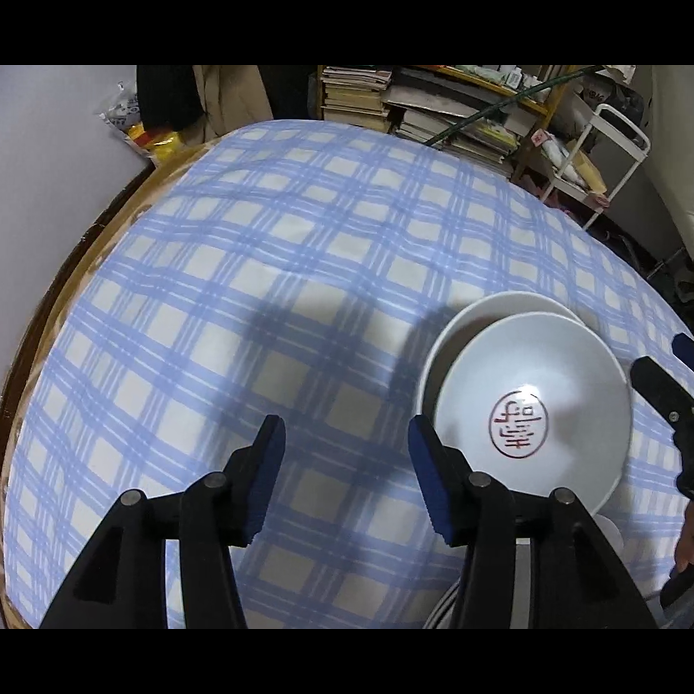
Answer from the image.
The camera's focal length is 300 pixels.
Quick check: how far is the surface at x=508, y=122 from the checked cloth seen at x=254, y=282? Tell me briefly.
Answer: Roughly 37.8 inches.
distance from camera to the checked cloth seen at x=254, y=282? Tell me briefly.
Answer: 8.1 inches.
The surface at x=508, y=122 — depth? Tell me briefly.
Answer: 24.8 inches or so.
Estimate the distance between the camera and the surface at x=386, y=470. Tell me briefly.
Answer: 6.7 inches from the camera.
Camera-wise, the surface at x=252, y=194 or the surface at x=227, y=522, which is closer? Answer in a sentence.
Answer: It looks like the surface at x=227, y=522 is nearer.
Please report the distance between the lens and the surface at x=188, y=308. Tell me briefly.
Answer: Roughly 7.7 inches from the viewpoint.
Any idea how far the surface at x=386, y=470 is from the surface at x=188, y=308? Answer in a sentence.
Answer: That's roughly 6.9 inches.
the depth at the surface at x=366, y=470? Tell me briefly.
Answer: Looks like 6.7 inches.
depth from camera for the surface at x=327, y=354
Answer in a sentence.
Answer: It's roughly 7.5 inches from the lens.
